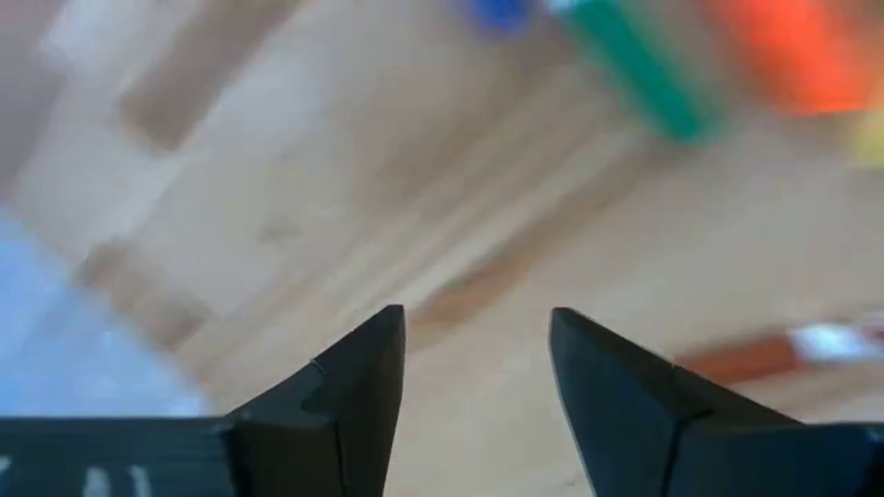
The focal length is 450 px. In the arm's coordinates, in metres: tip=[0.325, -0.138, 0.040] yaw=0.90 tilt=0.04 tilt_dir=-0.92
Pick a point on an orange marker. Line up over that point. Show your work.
Orange marker: at (790, 33)
Going straight down, the gripper lands at: (478, 268)
Error right in the image ≈ 0.071 m
Error up in the image ≈ 0.067 m
Image right, in the arm's axes = (cos(yaw), sin(yaw)) = (cos(0.90), sin(0.90)) = (0.622, 0.783)
Image up, in the arm's axes = (-sin(yaw), cos(yaw)) = (-0.783, 0.622)
Move = error right * image right + error up * image up = 0.071 * (0.622, 0.783) + 0.067 * (-0.783, 0.622) = (-0.008, 0.097) m
Target = tip + move = (0.325, -0.138) + (-0.008, 0.097) = (0.317, -0.041) m
Length of the move = sqrt((-0.008)^2 + 0.097^2) = 0.097 m
Lined up before moving (within 0.02 m)? 0.097 >= 0.02, so no
